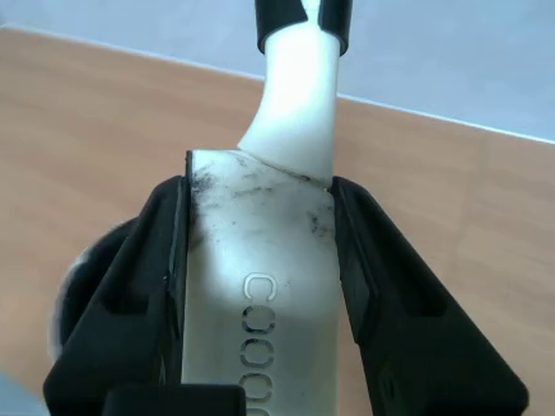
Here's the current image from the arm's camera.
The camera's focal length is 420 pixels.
Figure out whether pixel x=530, y=51 or the spot at pixel x=262, y=290 is nearer the camera. spot at pixel x=262, y=290
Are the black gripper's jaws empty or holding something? They are holding a pale, flat object between them.
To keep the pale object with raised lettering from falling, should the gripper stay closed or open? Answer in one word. Closed
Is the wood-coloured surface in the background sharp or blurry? The wood-coloured surface in the background looks blurry.
Out of pixel x=83, y=288 and pixel x=316, y=261, which one is the farther away? pixel x=83, y=288
distance from camera to pixel x=281, y=46? Answer in mm. 130
